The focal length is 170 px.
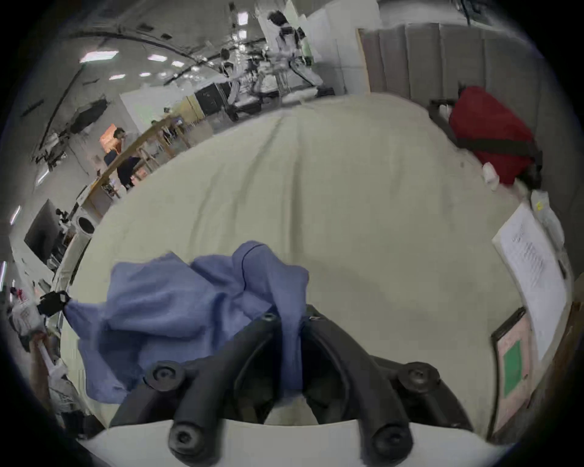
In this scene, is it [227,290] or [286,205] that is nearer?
[227,290]

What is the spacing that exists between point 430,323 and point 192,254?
31.4cm

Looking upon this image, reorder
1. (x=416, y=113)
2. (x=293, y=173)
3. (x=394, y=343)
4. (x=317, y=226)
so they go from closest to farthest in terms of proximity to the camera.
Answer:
(x=394, y=343), (x=317, y=226), (x=293, y=173), (x=416, y=113)

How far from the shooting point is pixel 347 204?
0.707 ft

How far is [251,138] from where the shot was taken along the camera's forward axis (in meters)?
0.489

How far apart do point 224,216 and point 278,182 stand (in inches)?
4.21

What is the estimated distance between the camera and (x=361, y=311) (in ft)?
0.456

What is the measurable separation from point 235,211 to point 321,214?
0.139m

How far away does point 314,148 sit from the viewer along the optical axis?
32.7 centimetres

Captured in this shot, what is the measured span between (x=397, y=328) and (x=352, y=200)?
162 millimetres

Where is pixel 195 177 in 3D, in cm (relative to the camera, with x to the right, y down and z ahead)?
(-27.5, -16.0, 42.4)

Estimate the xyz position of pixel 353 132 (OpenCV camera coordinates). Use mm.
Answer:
(142, -236, 339)

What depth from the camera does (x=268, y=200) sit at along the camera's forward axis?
26.1 centimetres

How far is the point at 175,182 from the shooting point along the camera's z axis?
45.9cm

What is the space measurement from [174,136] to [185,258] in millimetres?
7102

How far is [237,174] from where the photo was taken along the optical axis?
347mm

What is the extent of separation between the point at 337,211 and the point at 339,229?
0.028 metres

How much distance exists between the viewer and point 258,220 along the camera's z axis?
0.241m

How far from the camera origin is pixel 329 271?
17.1 centimetres

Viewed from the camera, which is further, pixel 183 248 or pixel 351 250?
pixel 183 248

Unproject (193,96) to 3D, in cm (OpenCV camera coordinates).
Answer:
(-388.3, -539.3, 462.2)

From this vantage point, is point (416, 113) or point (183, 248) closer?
point (183, 248)

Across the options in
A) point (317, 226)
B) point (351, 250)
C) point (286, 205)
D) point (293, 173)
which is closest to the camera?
point (351, 250)
